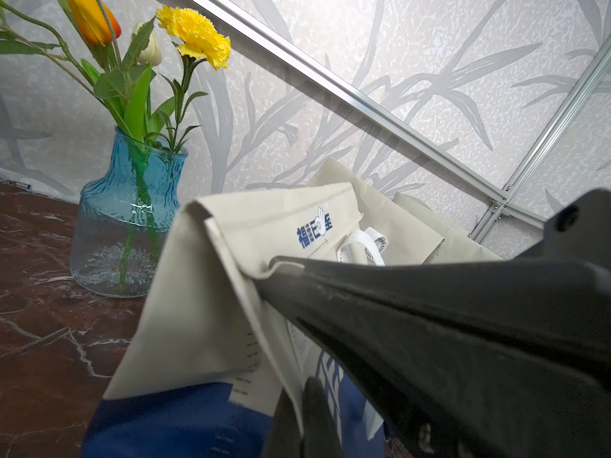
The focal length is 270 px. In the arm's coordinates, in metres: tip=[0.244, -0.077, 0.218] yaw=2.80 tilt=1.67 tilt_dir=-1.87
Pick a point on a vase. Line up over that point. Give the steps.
Vase: at (127, 207)
Where the gripper would land: below the picture
Error right in the picture ≈ -0.194 m
Error up in the picture ≈ 0.251 m
Picture right, in the arm's axes = (cos(yaw), sin(yaw)) = (cos(2.80), sin(2.80)) = (-0.942, 0.335)
Picture up, in the arm's axes = (-sin(yaw), cos(yaw)) = (-0.335, -0.942)
Move = error right × picture right + error up × picture up = -0.194 × (-0.942, 0.335) + 0.251 × (-0.335, -0.942) = (0.099, -0.301) m
New position = tip + move = (0.244, -0.077) + (0.099, -0.301) = (0.343, -0.378) m
Distance to move = √(0.099² + (-0.301)²) = 0.317 m
Lined up before moving (within 0.02 m)? 0.317 ≥ 0.02, so no
